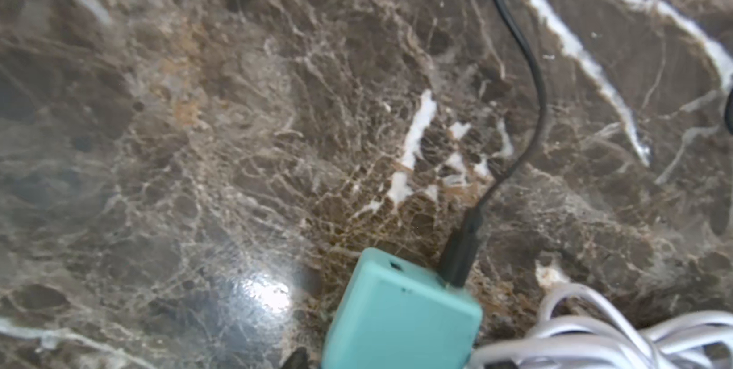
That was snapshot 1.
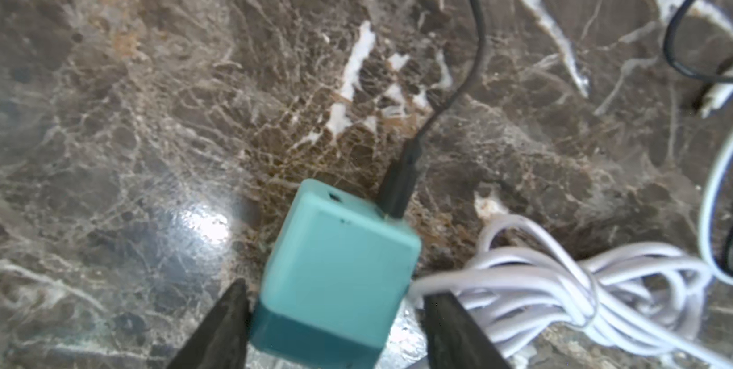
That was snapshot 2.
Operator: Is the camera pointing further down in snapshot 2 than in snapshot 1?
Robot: yes
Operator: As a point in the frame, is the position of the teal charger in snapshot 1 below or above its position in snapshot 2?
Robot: below
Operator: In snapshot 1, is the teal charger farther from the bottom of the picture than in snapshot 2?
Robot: no
